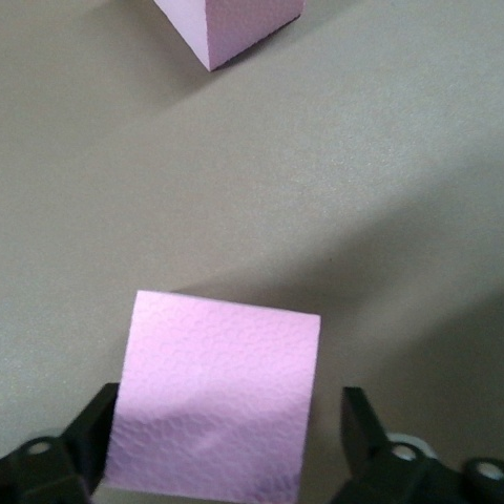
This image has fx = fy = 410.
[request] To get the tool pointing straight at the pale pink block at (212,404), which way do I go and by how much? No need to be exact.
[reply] Centering the claw on the pale pink block at (212,404) means moving it 0 cm left and 2 cm up.
